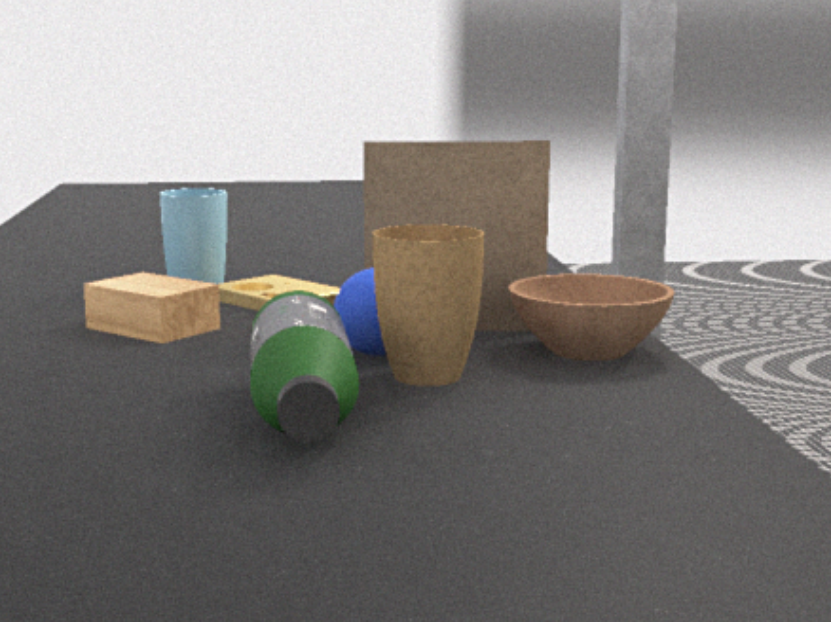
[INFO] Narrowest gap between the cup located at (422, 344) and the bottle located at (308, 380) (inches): 0.8
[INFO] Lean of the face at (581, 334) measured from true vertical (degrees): 36
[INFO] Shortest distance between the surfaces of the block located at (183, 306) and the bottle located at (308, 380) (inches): 4.8
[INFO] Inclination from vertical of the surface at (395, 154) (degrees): 0
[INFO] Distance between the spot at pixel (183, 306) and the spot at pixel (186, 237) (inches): 5.6
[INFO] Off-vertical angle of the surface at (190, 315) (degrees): 0
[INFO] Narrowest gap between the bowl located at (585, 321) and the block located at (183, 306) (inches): 8.2
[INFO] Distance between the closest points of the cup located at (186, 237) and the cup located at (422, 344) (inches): 10.4
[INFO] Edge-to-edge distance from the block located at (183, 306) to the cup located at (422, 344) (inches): 6.5
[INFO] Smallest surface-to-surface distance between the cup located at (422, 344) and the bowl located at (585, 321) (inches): 1.7
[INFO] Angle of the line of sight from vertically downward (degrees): 78
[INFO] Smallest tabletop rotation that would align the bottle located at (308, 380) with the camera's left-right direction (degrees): 83
